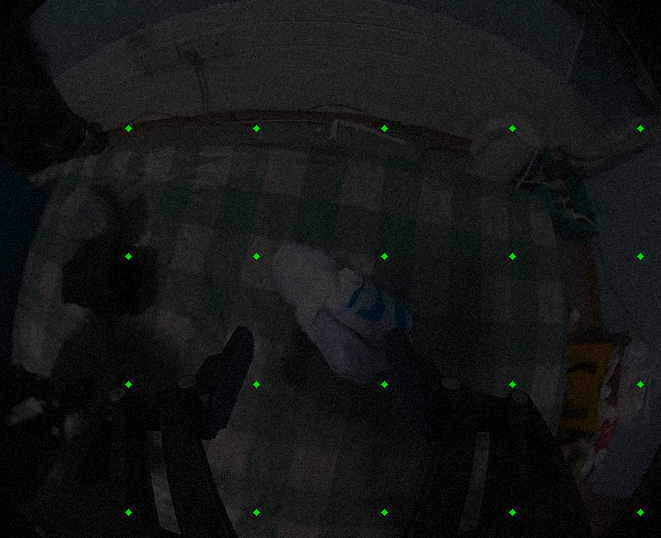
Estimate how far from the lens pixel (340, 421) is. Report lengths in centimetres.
That's 14.9 cm.
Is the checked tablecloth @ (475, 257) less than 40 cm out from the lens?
Yep.
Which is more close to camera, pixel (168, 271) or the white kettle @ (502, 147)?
Pixel (168, 271) is closest.
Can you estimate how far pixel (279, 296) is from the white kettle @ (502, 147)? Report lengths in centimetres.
About 66.2 cm, straight-line.
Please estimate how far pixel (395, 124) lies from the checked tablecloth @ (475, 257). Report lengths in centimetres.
Best guess: 67.7 cm.
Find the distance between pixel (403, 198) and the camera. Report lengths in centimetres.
Around 18.3 cm.
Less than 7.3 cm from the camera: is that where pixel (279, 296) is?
Nope.
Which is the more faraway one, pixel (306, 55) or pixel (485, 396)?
pixel (306, 55)
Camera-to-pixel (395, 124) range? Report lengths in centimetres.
Roughly 68.1 cm from the viewpoint.
